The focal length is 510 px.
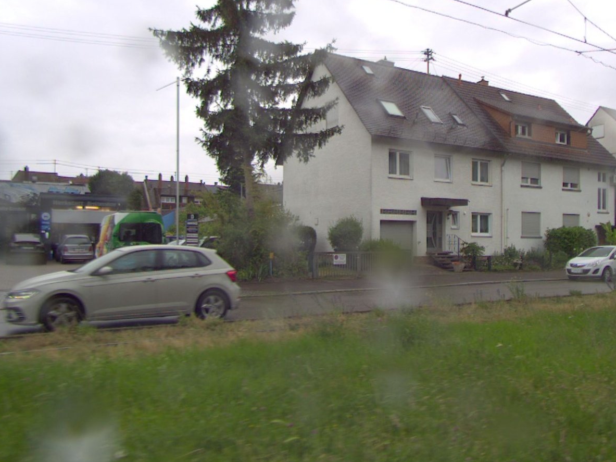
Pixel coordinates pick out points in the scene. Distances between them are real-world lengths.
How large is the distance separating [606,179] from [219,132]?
27641 millimetres

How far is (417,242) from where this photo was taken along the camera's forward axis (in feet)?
86.6

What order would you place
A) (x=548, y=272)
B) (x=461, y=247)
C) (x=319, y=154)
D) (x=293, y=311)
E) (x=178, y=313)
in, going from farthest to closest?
(x=319, y=154), (x=461, y=247), (x=548, y=272), (x=293, y=311), (x=178, y=313)

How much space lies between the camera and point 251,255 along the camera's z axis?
19.5 m

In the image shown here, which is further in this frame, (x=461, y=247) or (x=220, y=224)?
(x=461, y=247)

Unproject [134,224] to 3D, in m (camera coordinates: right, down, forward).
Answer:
(-7.27, -0.28, 21.60)

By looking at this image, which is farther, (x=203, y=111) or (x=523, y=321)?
(x=203, y=111)

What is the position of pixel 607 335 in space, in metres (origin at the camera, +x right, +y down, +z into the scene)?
(3.80, 1.26, 6.45)

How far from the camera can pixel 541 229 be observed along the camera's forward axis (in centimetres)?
3113

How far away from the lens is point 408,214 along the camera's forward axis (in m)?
26.2

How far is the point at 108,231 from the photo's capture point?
18.4 meters

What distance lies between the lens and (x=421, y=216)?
26.6 m

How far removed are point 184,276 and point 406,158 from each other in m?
19.0

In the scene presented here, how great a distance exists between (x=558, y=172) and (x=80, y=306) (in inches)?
1219

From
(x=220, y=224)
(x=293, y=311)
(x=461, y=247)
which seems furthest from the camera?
(x=461, y=247)

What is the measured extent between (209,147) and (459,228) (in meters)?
14.5

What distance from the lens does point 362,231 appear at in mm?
25397

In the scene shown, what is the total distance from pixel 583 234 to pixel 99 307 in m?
28.6

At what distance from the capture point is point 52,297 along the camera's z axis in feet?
27.6

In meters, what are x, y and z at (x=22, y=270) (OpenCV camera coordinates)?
(-11.88, 1.55, 21.46)

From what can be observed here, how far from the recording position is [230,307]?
32.2ft

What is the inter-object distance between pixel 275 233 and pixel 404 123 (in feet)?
35.2

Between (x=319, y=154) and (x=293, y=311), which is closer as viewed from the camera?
(x=293, y=311)
